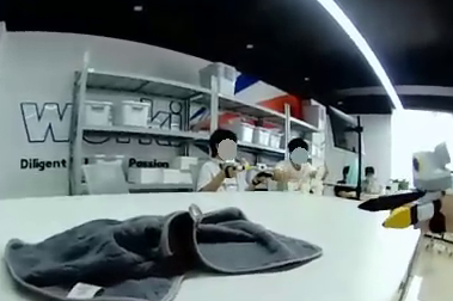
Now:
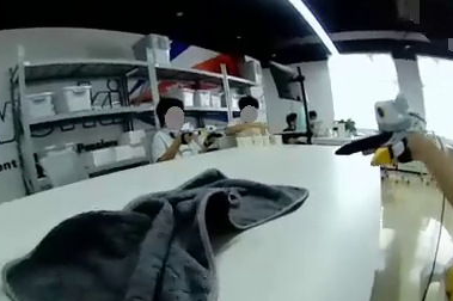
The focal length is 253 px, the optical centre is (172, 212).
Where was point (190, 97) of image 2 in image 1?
[249, 132]
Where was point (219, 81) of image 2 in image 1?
[281, 122]
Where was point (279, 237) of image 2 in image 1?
[248, 296]
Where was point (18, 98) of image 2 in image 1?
[78, 102]
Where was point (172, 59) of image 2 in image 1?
[237, 91]
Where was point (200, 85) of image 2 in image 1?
[262, 122]
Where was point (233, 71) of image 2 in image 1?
[297, 113]
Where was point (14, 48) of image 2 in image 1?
[82, 53]
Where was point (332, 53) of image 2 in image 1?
[397, 107]
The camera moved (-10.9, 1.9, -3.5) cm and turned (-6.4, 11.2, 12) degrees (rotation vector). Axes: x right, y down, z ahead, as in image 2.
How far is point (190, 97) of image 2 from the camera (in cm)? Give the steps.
Same point in image 1: (249, 132)
Lens distortion: too large to triangulate
Depth ~ 342.1 cm
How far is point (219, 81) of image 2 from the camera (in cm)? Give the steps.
Same point in image 1: (281, 122)
Lens distortion: too large to triangulate
Depth ~ 390.1 cm
